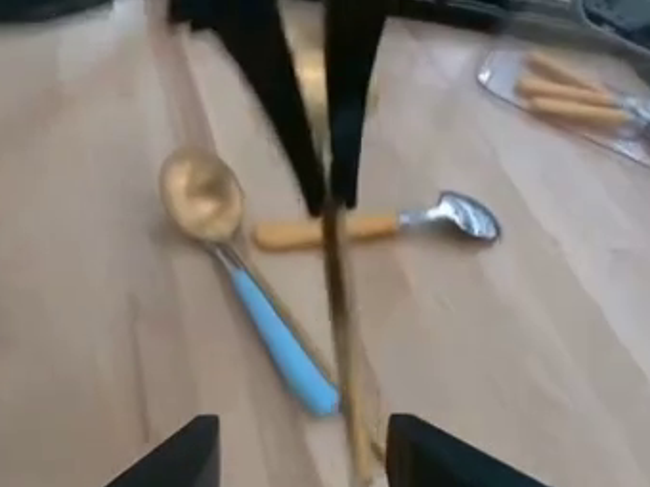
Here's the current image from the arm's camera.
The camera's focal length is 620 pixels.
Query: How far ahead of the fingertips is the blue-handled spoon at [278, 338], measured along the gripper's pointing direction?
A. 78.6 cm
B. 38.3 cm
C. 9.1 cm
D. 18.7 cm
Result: D
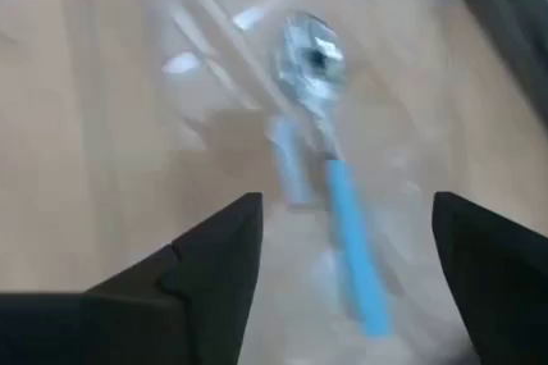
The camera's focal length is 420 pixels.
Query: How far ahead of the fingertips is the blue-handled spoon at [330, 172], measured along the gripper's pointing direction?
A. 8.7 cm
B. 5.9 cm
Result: A
